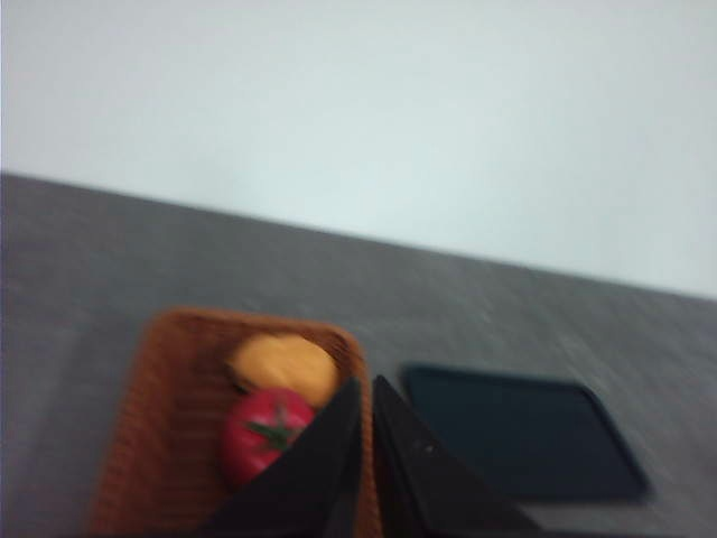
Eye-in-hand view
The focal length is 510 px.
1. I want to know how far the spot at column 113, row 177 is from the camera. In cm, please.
69.0cm.
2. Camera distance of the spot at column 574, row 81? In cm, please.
72.8cm.
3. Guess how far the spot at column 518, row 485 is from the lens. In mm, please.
506mm.
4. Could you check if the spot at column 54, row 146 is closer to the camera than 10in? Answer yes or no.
No.
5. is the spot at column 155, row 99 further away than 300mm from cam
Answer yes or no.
Yes.
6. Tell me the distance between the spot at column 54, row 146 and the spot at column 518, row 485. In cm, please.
67.9cm.
